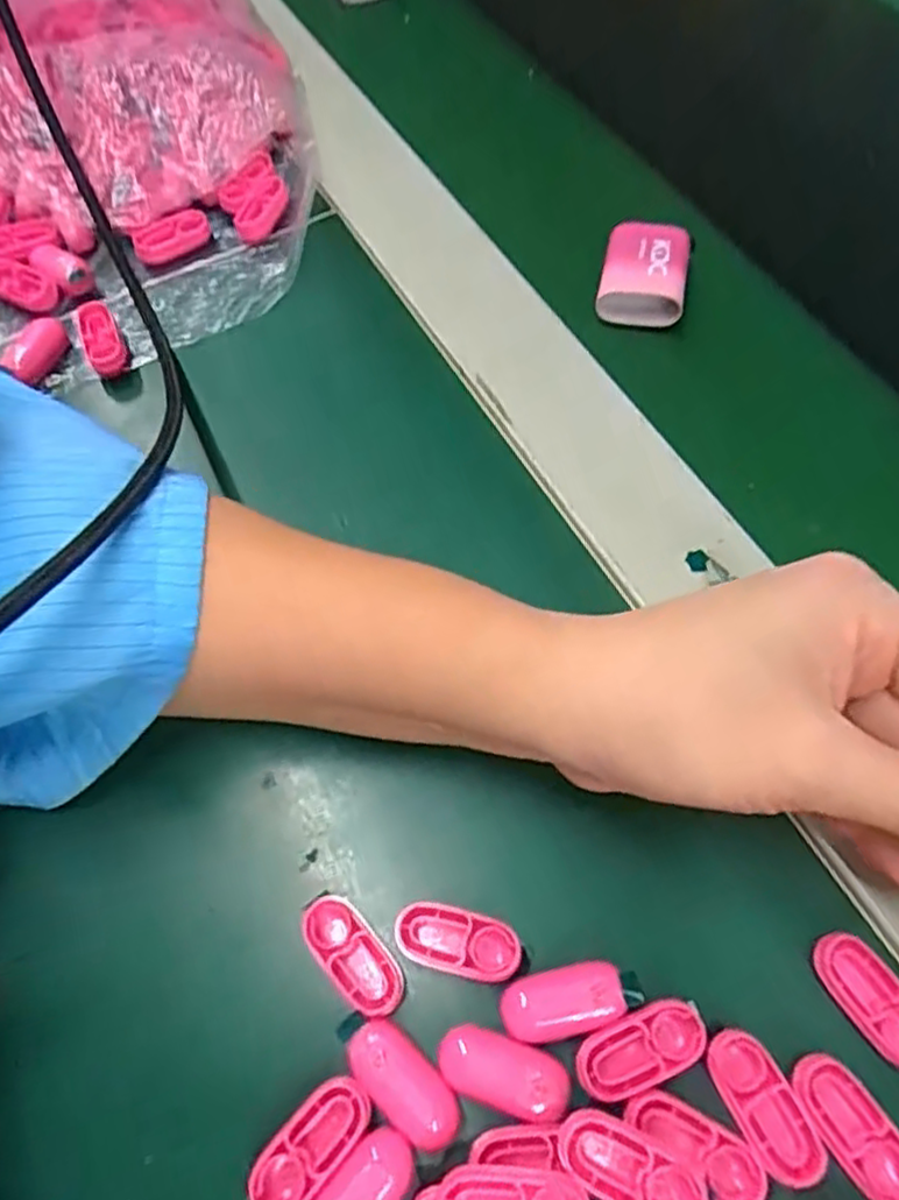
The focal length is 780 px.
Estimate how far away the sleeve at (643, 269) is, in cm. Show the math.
Endpoints: (644, 222), (644, 329)
Physical size ≈ 4.5 cm
Apparent size = 329 − 222 = 107 px
Distance from the camera = focal length × physical size ÷ apparent size = 780 × 4.5 ÷ 107 = 32.8 cm
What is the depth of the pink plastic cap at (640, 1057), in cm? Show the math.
Endpoints: (580, 1085), (702, 1018)
Physical size ≈ 3.5 cm
Apparent size = √((702 − 580)² + (1085 − 1018)²) = 139 px
Distance from the camera = focal length × physical size ÷ apparent size = 780 × 3.5 ÷ 139 = 19.6 cm
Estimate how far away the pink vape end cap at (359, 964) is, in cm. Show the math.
Endpoints: (312, 901), (395, 1012)
Physical size ≈ 3.8 cm
Apparent size = √((395 − 312)² + (1012 − 901)²) = 139 px
Distance from the camera = focal length × physical size ÷ apparent size = 780 × 3.8 ÷ 139 = 21.3 cm
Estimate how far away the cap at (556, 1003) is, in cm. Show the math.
Endpoints: (501, 1017), (622, 987)
Physical size ≈ 3.3 cm
Apparent size = √((622 − 501)² + (1017 − 987)²) = 125 px
Distance from the camera = focal length × physical size ÷ apparent size = 780 × 3.3 ÷ 125 = 20.6 cm
